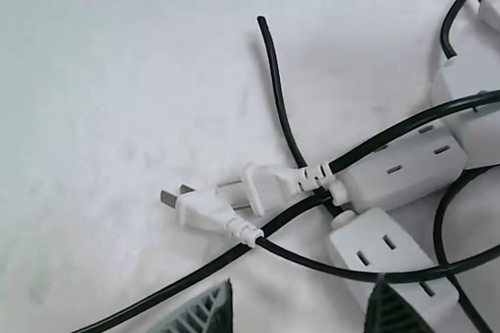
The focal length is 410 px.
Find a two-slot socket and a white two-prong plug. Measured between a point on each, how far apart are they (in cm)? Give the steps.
Two-slot socket: pixel (386, 239), depth ≈ 14.9 cm
White two-prong plug: pixel (201, 210), depth ≈ 16.7 cm
Gap across the image ≈ 7.0 cm
Depth gap = 16.7 − 14.9 = 1.8 cm
Distance = √(gap across the image² + depth gap²) = √(7.0² + 1.8²) = 7.2 cm
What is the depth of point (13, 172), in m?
0.202
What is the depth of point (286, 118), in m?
0.186
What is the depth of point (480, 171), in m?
0.164
